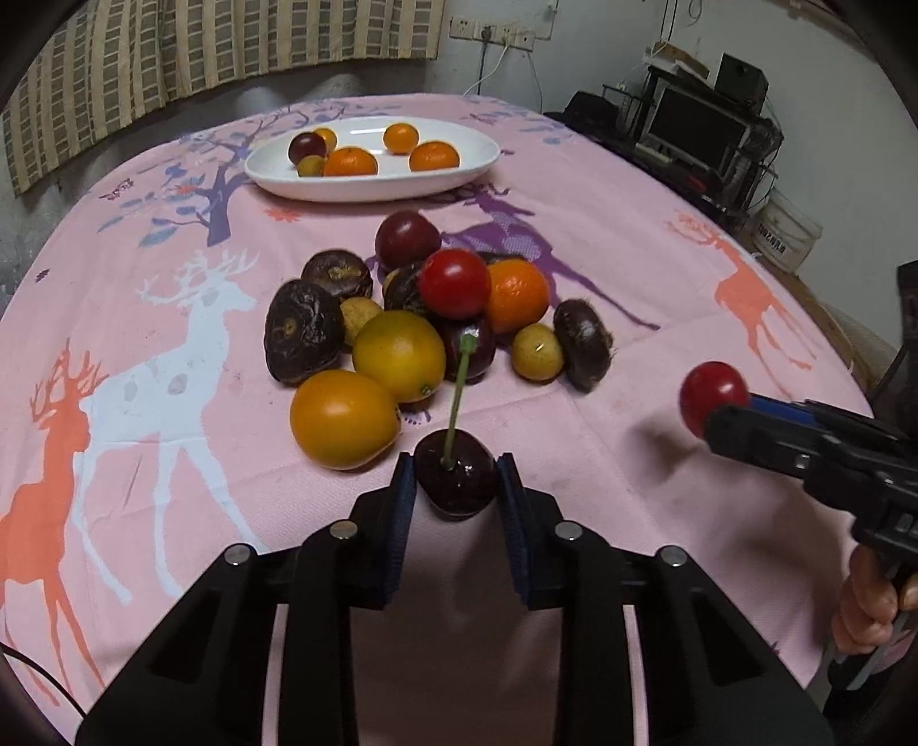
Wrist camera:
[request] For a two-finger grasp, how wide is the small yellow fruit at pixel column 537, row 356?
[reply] 2.4 centimetres
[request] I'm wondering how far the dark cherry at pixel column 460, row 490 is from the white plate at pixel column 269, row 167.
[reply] 36.0 centimetres
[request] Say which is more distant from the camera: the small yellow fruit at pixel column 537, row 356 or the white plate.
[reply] the white plate
